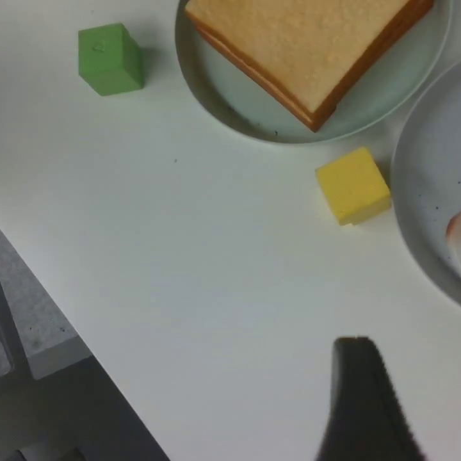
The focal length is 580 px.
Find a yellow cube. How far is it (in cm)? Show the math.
Pixel: (351, 181)
Endpoints: (340, 158), (368, 218)
Size in pixels = √((368 - 340)² + (218 - 158)²) = 66 px
True size ≈ 4.2 cm
Depth = focal length · true size / size in pixels = 580 · 4.2 / 66 = 36.9 cm
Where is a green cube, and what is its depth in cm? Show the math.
Pixel: (109, 52)
Endpoints: (103, 25), (115, 93)
Size in pixels = √((115 - 103)² + (93 - 25)²) = 69 px
True size ≈ 4.8 cm
Depth = focal length · true size / size in pixels = 580 · 4.8 / 69 = 40.3 cm
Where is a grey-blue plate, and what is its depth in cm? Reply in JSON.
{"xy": [454, 175], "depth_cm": 37.0}
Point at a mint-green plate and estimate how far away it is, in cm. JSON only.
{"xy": [235, 100], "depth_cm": 41.8}
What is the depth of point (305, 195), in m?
0.39
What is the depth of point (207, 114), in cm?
39.9
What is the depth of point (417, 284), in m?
0.36
